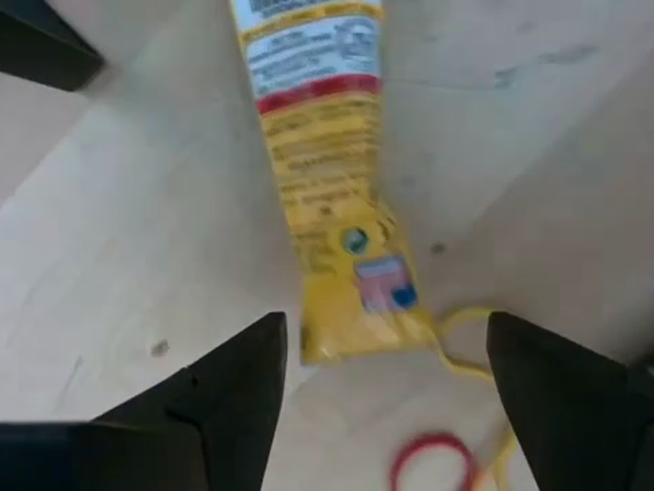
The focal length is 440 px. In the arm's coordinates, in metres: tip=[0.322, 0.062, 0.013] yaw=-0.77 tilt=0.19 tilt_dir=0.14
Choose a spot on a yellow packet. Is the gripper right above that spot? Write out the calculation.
Yellow packet: pixel (309, 40)
Going straight down, the gripper lands at: (386, 326)
Offset right in the image ≈ -0.017 m
Offset up in the image ≈ 0.065 m
Image right, in the arm's axes = (cos(yaw), sin(yaw)) = (cos(-0.77), sin(-0.77)) = (0.718, -0.696)
Image up, in the arm's axes = (-sin(yaw), cos(yaw)) = (0.696, 0.718)
Move = offset right × image right + offset up × image up = -0.017 × (0.718, -0.696) + 0.065 × (0.696, 0.718) = (0.033, 0.059) m
New position = tip + move = (0.322, 0.062) + (0.033, 0.059) = (0.355, 0.121) m
Distance to move = √(0.033² + 0.059²) = 0.068 m
Lined up (within 0.02 m)? 0.068 ≥ 0.02, so no
